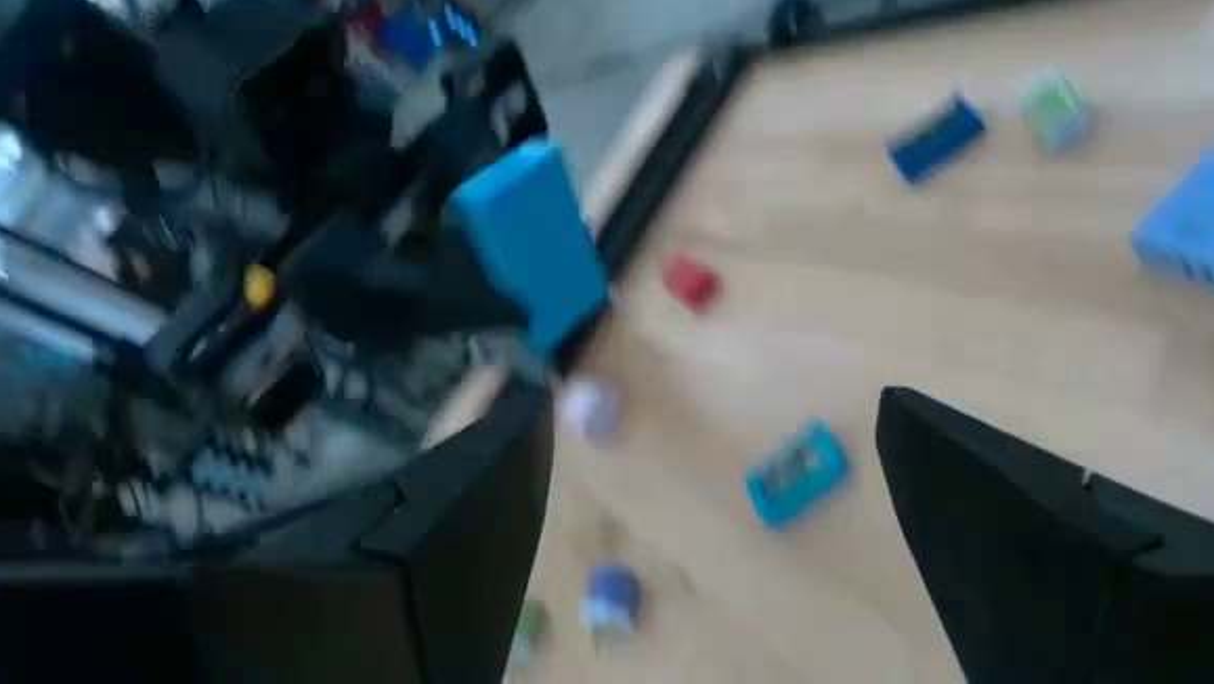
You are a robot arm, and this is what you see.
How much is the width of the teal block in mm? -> approx. 38 mm
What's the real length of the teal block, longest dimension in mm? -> approx. 64 mm
